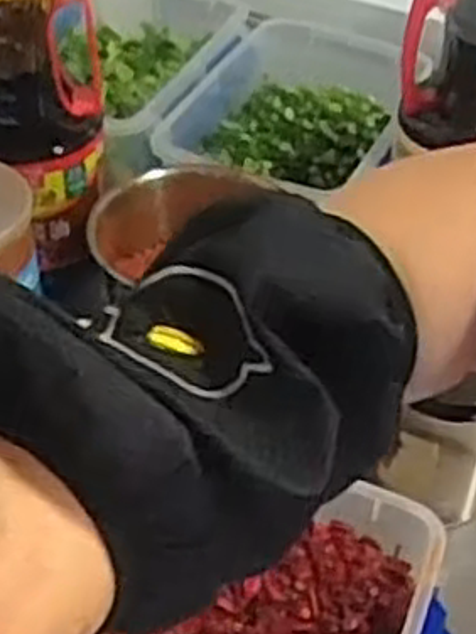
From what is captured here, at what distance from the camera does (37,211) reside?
0.83 meters

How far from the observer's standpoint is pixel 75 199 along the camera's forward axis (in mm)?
833

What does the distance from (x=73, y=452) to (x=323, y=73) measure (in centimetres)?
98.2

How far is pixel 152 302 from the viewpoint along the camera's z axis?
12.64 inches

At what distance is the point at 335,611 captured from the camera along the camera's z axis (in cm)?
60.9

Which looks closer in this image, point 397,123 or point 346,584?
point 346,584

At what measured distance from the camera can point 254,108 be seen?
3.495 feet

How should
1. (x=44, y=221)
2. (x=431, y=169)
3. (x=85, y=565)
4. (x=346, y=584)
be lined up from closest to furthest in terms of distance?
(x=85, y=565) → (x=431, y=169) → (x=346, y=584) → (x=44, y=221)

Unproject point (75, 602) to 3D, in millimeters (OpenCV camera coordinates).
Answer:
(-38, 68, 265)

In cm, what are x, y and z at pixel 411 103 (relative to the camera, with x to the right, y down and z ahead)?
(13.9, -17.2, 88.0)

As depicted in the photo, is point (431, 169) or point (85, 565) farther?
point (431, 169)

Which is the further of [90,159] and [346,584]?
[90,159]

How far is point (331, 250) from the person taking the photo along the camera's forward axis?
1.064ft

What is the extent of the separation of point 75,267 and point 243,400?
0.56 meters

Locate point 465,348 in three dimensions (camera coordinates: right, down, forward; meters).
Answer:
(0.077, 0.011, 0.370)

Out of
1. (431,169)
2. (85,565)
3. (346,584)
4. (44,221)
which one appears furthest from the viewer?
(44,221)

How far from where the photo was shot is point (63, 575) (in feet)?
0.86

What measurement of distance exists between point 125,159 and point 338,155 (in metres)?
0.19

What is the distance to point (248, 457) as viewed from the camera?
0.28 metres

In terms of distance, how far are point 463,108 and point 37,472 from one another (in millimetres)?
615

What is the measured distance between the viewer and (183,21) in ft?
4.03

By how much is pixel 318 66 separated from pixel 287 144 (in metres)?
0.19

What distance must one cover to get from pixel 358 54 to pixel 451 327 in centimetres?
83.8
